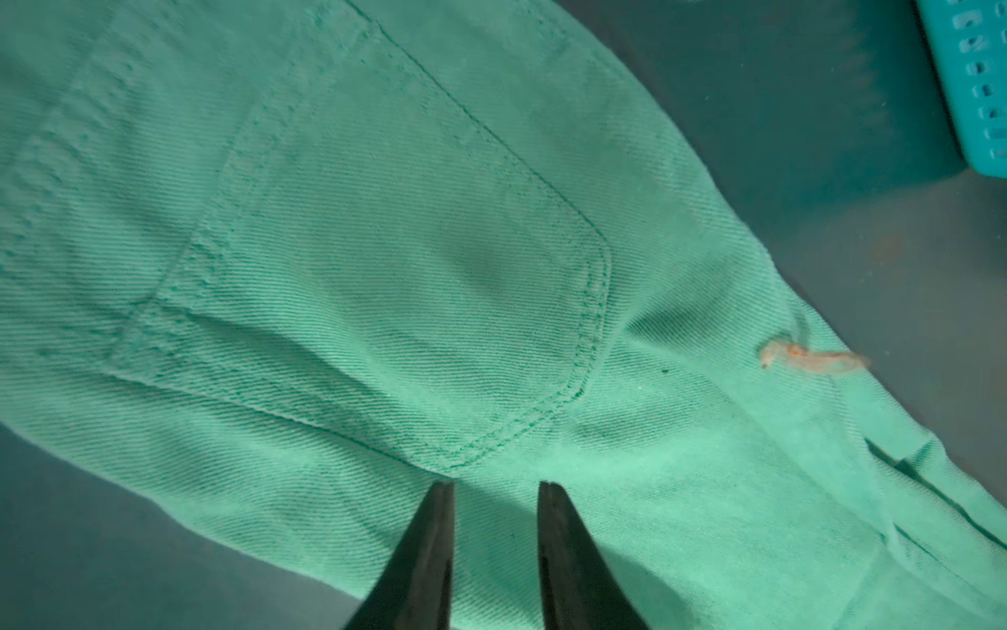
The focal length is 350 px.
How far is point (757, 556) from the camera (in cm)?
18.1
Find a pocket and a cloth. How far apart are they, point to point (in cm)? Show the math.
Pocket: at (379, 300), depth ~ 12.6 cm
Cloth: at (379, 256), depth ~ 12.5 cm
Gap across the image ~ 1.4 cm
Depth gap = 12.6 - 12.5 = 0.1 cm
Total distance = sqrt(gap across the image**2 + depth gap**2) = sqrt(1.4**2 + 0.1**2) = 1.4 cm
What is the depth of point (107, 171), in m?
0.10
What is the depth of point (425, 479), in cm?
14.1
